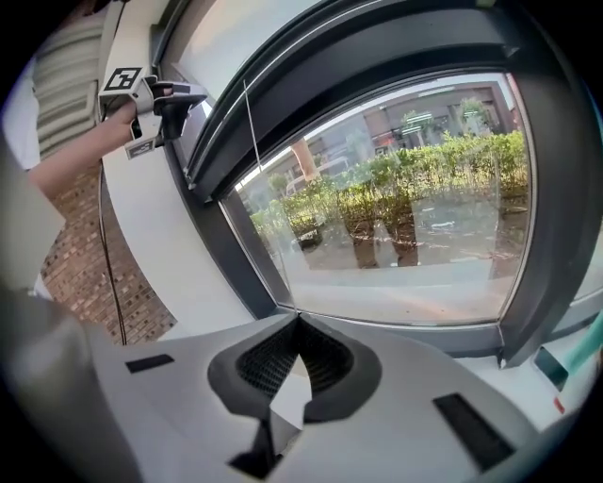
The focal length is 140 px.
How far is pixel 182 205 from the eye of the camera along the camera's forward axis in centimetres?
43.2

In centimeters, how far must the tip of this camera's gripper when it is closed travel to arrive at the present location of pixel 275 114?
27.2

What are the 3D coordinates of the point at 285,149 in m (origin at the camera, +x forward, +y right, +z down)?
(0.297, -0.037, -0.220)

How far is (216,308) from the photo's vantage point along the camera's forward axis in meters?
0.504

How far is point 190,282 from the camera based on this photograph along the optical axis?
0.446m

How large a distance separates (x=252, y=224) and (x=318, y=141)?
359mm

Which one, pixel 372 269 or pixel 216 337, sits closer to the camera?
pixel 216 337

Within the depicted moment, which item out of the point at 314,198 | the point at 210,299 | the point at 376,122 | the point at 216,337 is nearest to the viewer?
the point at 216,337

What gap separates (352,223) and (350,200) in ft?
0.181

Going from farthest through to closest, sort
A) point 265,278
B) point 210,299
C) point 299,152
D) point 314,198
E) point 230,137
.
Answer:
point 265,278, point 210,299, point 314,198, point 299,152, point 230,137

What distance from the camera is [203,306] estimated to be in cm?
47.3

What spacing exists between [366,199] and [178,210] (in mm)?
606

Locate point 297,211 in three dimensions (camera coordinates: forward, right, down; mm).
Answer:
(392, -10, -89)

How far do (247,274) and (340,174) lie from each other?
51.4cm

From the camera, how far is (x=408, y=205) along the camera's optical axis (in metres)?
0.243

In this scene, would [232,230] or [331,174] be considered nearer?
[331,174]

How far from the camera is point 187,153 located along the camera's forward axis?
365mm

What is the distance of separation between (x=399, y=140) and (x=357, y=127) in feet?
0.269

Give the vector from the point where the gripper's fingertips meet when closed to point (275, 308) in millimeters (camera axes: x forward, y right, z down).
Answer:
(552, -117, 266)

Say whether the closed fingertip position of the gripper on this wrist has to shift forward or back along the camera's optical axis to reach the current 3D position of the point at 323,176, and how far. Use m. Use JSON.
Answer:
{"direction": "forward", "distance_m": 0.199}

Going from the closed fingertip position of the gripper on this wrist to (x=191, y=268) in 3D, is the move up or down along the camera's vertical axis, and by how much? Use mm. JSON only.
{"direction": "down", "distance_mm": 38}

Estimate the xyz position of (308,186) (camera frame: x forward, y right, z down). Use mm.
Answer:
(336, 19, -141)

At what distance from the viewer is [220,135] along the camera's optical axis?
0.786 feet

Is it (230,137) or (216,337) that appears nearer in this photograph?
(216,337)

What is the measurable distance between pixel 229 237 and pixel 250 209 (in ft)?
0.494

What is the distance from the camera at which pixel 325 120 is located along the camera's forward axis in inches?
8.45

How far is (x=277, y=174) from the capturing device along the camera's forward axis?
1.167 ft
